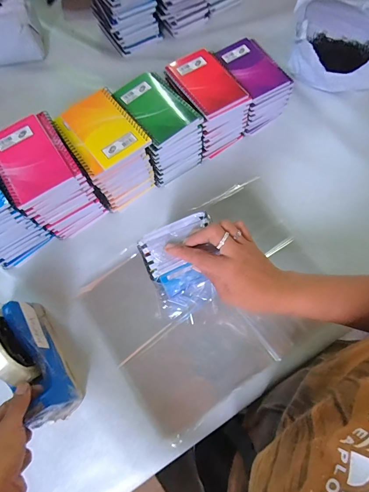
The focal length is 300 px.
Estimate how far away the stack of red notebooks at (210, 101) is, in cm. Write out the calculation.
Endpoints: (191, 53), (233, 143)
Real span ≈ 17.7 cm
Span in pixels = √((233 - 191)² + (143 - 53)²) = 99 px
Depth = focal length · real span / span in pixels = 300 · 17.7 / 99 = 53.6 cm
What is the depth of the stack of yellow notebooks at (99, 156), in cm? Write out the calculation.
Endpoints: (81, 100), (141, 195)
Real span ≈ 18.5 cm
Span in pixels = √((141 - 81)² + (195 - 100)²) = 112 px
Depth = focal length · real span / span in pixels = 300 · 18.5 / 112 = 49.6 cm
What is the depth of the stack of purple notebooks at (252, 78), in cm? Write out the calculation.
Endpoints: (241, 39), (271, 121)
Real span ≈ 16.3 cm
Span in pixels = √((271 - 241)² + (121 - 39)²) = 87 px
Depth = focal length · real span / span in pixels = 300 · 16.3 / 87 = 56.2 cm
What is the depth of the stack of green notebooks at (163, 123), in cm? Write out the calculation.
Endpoints: (141, 73), (188, 170)
Real span ≈ 18.3 cm
Span in pixels = √((188 - 141)² + (170 - 73)²) = 108 px
Depth = focal length · real span / span in pixels = 300 · 18.3 / 108 = 50.8 cm
